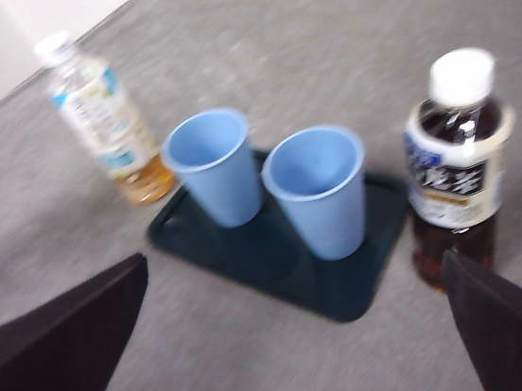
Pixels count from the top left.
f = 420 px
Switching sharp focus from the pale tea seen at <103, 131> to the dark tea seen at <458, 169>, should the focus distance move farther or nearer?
nearer
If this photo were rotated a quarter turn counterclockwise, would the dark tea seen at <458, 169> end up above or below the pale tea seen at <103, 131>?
above
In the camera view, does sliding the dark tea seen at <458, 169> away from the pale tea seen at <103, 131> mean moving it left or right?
right
